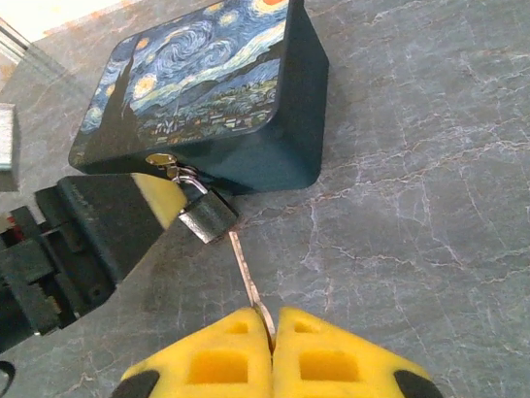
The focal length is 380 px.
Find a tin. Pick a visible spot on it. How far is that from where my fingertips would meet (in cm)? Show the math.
Where the fingertips would meet: at (276, 328), depth ≈ 9.3 cm
Tin: at (204, 82), depth ≈ 24.2 cm
Ahead = object depth - fingertip depth = 24.2 - 9.3 = 14.9 cm
Right of the fingertips ≈ -4.5 cm
Down from the fingertips ≈ -10.1 cm
Total distance = √(ahead² + right² + down²) = √(14.9² + (-4.5)² + (-10.1)²) = 18.6 cm
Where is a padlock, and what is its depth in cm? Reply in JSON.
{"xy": [207, 216], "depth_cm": 26.3}
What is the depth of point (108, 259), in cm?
18.3
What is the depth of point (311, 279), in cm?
22.9
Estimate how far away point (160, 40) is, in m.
0.294
